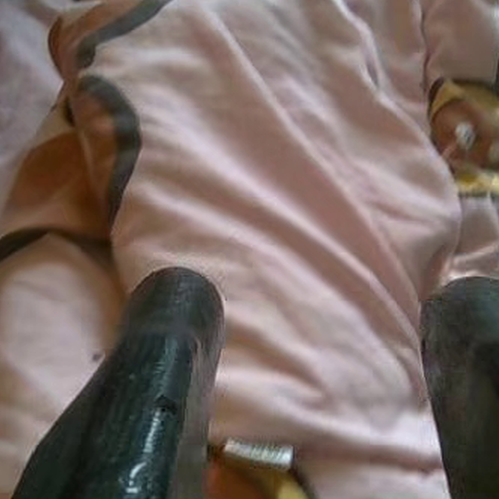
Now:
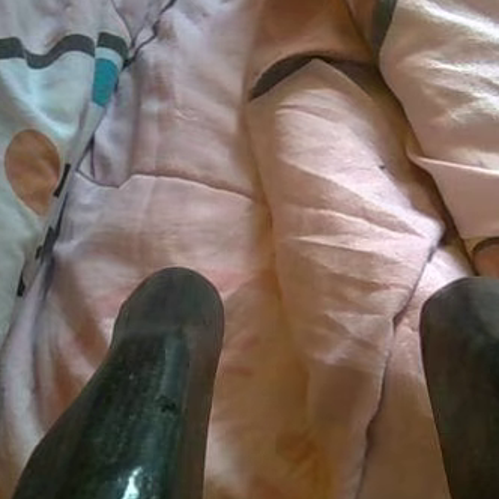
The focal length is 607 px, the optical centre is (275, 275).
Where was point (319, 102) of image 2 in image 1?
[46, 280]
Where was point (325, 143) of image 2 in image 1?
[37, 329]
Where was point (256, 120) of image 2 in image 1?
out of view
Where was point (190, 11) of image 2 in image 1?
out of view
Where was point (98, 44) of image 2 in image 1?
out of view
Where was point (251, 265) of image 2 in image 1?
out of view
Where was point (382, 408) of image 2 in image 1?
out of view
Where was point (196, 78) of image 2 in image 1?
out of view
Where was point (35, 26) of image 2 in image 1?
out of view
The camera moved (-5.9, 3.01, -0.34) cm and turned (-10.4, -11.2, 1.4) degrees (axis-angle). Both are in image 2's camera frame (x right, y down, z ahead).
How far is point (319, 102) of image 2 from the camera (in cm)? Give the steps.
In image 1: (46, 280)
Lens distortion: small
With the camera's turn undone = (46, 280) rotated by (10.4, 11.2, -1.4) degrees = (171, 175)
Parallax in x = 171 - 319 = -148 px
Pixels from centre = 171 - 275 = -104 px
Depth = (focal length * move right - pixels from centre * move ahead) / parallax = (607 * (-5.9) - (-104) * (-0.34)) / (-148) = (-3581.3 - 35.36) / (-148) = -3616.66 / (-148) = 24.4 cm
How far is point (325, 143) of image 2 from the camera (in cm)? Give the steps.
In image 1: (37, 329)
Lens distortion: small
With the camera's turn undone = (37, 329) rotated by (10.4, 11.2, -1.4) degrees = (166, 222)
Parallax in x = 166 - 325 = -159 px
Pixels from centre = 166 - 275 = -109 px
Depth = (focal length * move right - pixels from centre * move ahead) / parallax = (607 * (-5.9) - (-109) * (-0.34)) / (-159) = (-3581.3 - 37.06) / (-159) = -3618.36 / (-159) = 22.8 cm
